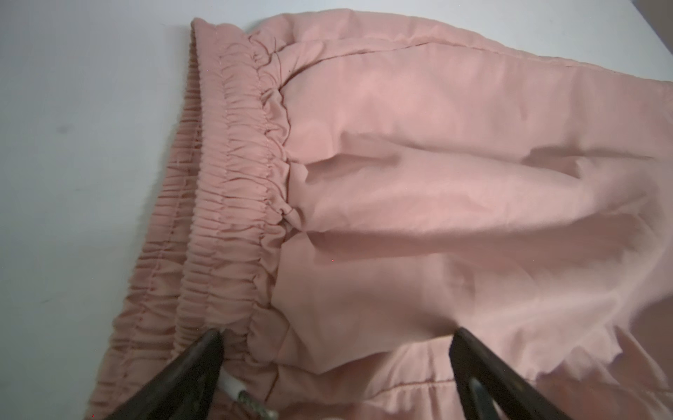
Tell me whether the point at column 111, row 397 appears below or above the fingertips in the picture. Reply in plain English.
The point at column 111, row 397 appears below the fingertips in the picture.
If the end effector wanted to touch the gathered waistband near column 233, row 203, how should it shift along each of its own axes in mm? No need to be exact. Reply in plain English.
46 millimetres to the left, 39 millimetres up and 37 millimetres forward to reach the gathered waistband near column 233, row 203.
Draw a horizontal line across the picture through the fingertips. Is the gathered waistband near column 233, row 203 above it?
Yes.
